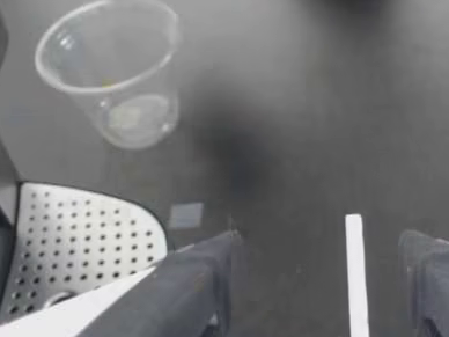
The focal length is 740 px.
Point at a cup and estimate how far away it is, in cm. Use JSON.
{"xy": [105, 55], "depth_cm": 50.3}
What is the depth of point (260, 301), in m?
0.42
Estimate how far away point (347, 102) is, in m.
0.51
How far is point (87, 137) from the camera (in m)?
0.51
